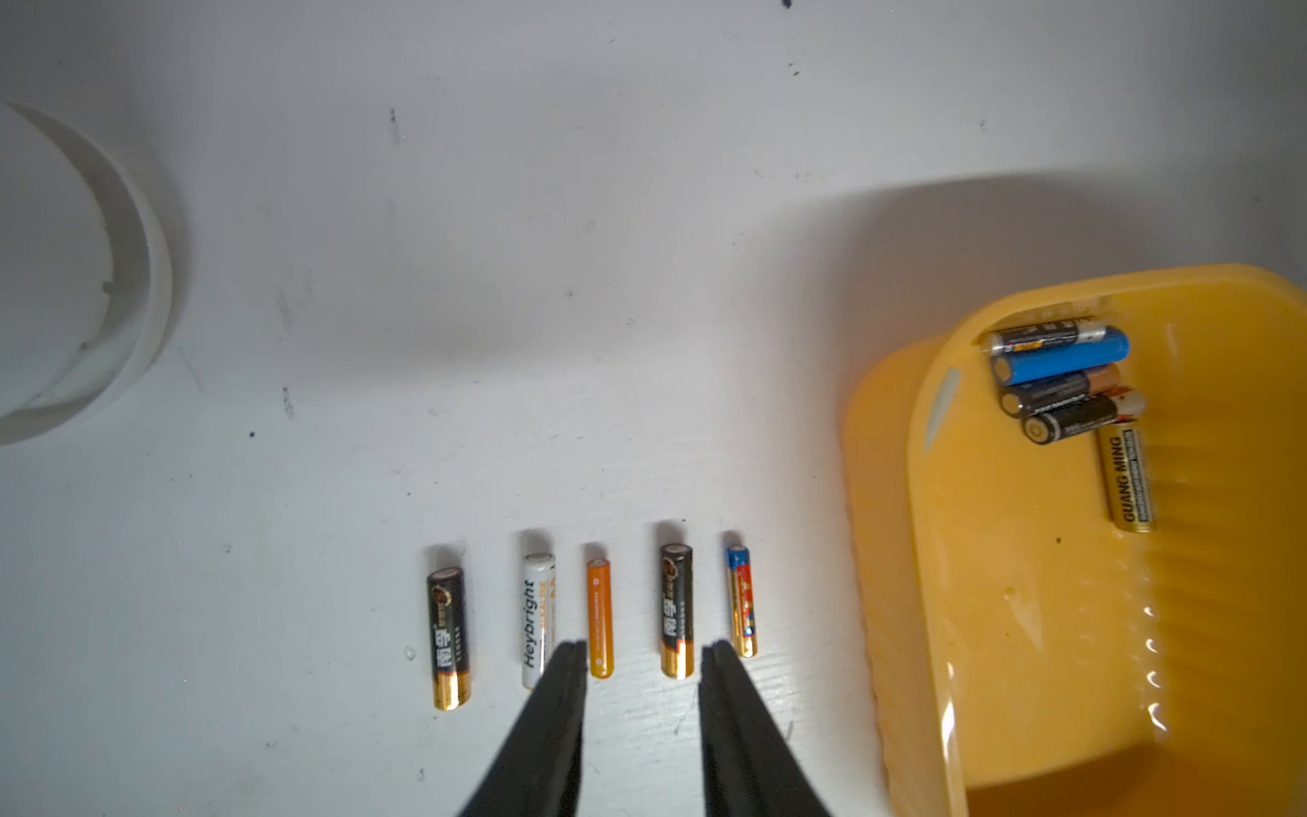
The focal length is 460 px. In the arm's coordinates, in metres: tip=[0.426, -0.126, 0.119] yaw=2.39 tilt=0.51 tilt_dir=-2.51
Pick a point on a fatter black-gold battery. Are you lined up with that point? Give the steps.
Fatter black-gold battery: pixel (678, 557)
Where the gripper would land: (622, 532)
Error right in the image ≈ 0.022 m
Error up in the image ≈ -0.008 m
Image right, in the arm's axes = (cos(yaw), sin(yaw)) = (cos(2.39), sin(2.39)) = (-0.731, 0.683)
Image up, in the arm's axes = (-sin(yaw), cos(yaw)) = (-0.683, -0.731)
Move = error right × image right + error up × image up = 0.022 × (-0.731, 0.683) + (-0.008) × (-0.683, -0.731) = (-0.011, 0.021) m
Target = tip + move = (0.426, -0.126) + (-0.011, 0.021) = (0.415, -0.105) m
Length of the move = √((-0.011)² + 0.021²) = 0.024 m
Lined up (within 0.02 m)? 0.024 ≥ 0.02, so no
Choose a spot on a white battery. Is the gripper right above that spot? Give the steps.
White battery: pixel (538, 566)
Where the gripper would land: (622, 532)
Error right in the image ≈ -0.035 m
Error up in the image ≈ -0.009 m
Image right, in the arm's axes = (cos(yaw), sin(yaw)) = (cos(2.39), sin(2.39)) = (-0.731, 0.683)
Image up, in the arm's axes = (-sin(yaw), cos(yaw)) = (-0.683, -0.731)
Move = error right × image right + error up × image up = -0.035 × (-0.731, 0.683) + (-0.009) × (-0.683, -0.731) = (0.032, -0.017) m
Target = tip + move = (0.426, -0.126) + (0.032, -0.017) = (0.458, -0.143) m
Length of the move = √(0.032² + (-0.017)²) = 0.036 m
Lined up (within 0.02 m)? 0.036 ≥ 0.02, so no
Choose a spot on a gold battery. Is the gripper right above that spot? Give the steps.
Gold battery: pixel (1118, 438)
Where the gripper would land: (622, 532)
Error right in the image ≈ 0.223 m
Error up in the image ≈ 0.038 m
Image right, in the arm's axes = (cos(yaw), sin(yaw)) = (cos(2.39), sin(2.39)) = (-0.731, 0.683)
Image up, in the arm's axes = (-sin(yaw), cos(yaw)) = (-0.683, -0.731)
Move = error right × image right + error up × image up = 0.223 × (-0.731, 0.683) + 0.038 × (-0.683, -0.731) = (-0.189, 0.125) m
Target = tip + move = (0.426, -0.126) + (-0.189, 0.125) = (0.237, -0.001) m
Length of the move = √((-0.189)² + 0.125²) = 0.227 m
Lined up (within 0.02 m)? 0.227 ≥ 0.02, so no
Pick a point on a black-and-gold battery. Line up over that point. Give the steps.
Black-and-gold battery: pixel (446, 580)
Where the gripper would land: (622, 532)
Error right in the image ≈ -0.071 m
Error up in the image ≈ -0.014 m
Image right, in the arm's axes = (cos(yaw), sin(yaw)) = (cos(2.39), sin(2.39)) = (-0.731, 0.683)
Image up, in the arm's axes = (-sin(yaw), cos(yaw)) = (-0.683, -0.731)
Move = error right × image right + error up × image up = -0.071 × (-0.731, 0.683) + (-0.014) × (-0.683, -0.731) = (0.061, -0.038) m
Target = tip + move = (0.426, -0.126) + (0.061, -0.038) = (0.487, -0.164) m
Length of the move = √(0.061² + (-0.038)²) = 0.072 m
Lined up before the move (within 0.02 m)? 0.072 ≥ 0.02, so no
